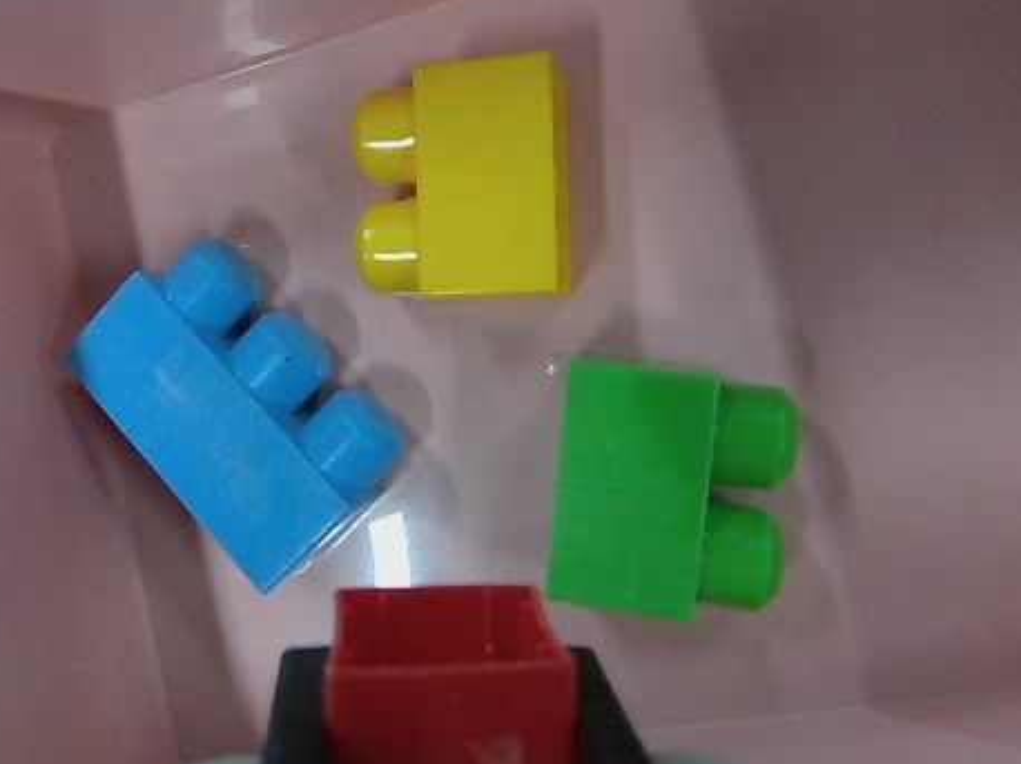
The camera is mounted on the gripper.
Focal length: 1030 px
From the yellow block at [478, 130], is the green block at [656, 437] down or up in the frame?
Answer:
down
To bring the blue block at [210, 393] over to the yellow block at [478, 130], does the robot need to move it down or up in the image?
Answer:
up
Which side of the image would the green block at [656, 437] move toward on its way to the yellow block at [478, 130], the left or the right?
Answer:
left
In the camera view, which way is the blue block at [210, 393] from the green block at [656, 437]: left or right?
Answer:
left
Is the yellow block at [478, 130] over 2 centimetres wide? Write 1 for yes and 0 for no.
Answer:
1
The blue block at [210, 393] narrower than 11 centimetres? Write 1 for yes and 0 for no.
Answer:
1
